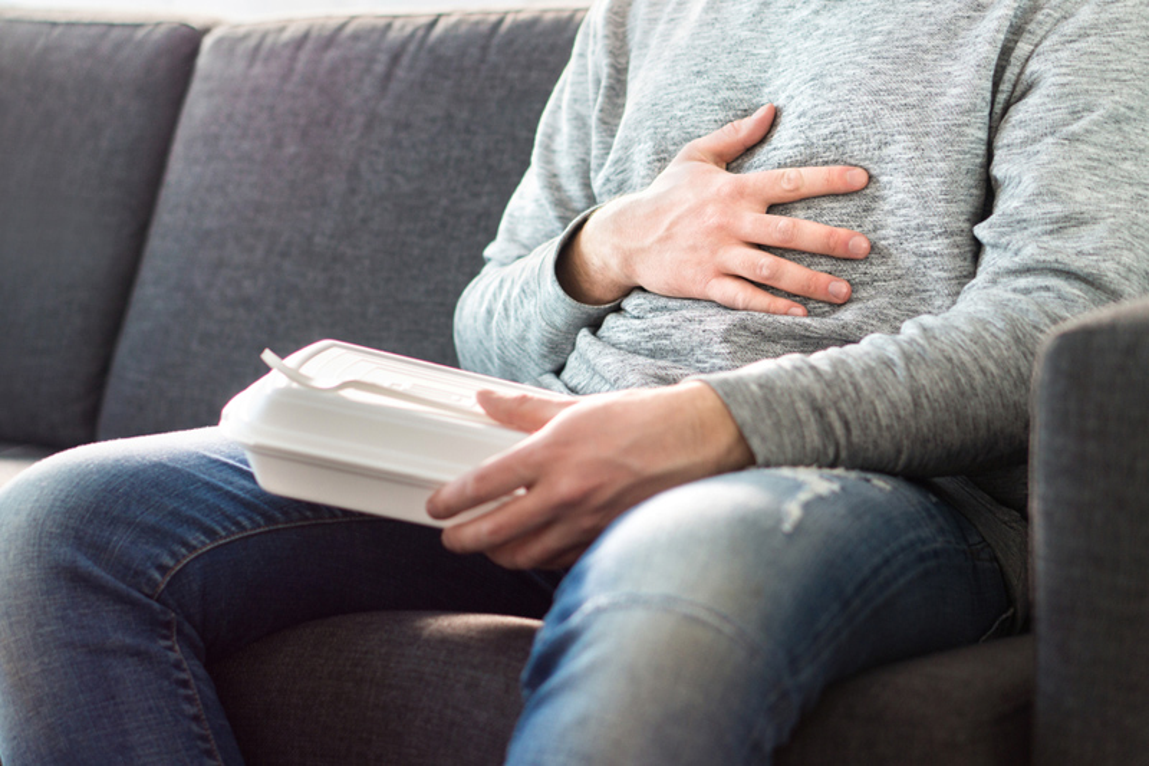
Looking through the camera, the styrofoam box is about 83 cm away.
